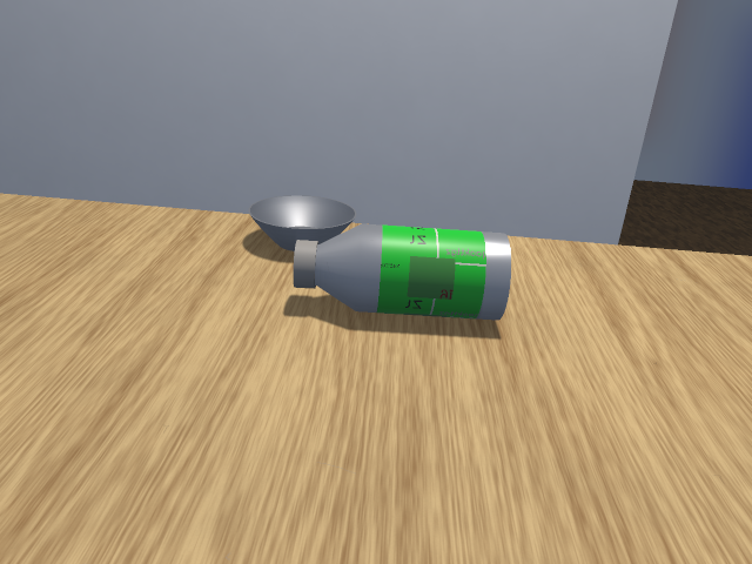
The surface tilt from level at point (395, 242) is 30 degrees.
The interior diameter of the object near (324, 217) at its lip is 8 centimeters.
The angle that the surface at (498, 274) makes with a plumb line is 26 degrees.
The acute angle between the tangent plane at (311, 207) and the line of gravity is 38 degrees.
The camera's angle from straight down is 66 degrees.
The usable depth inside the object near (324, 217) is 2 centimeters.
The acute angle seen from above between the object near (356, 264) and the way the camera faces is 88 degrees.
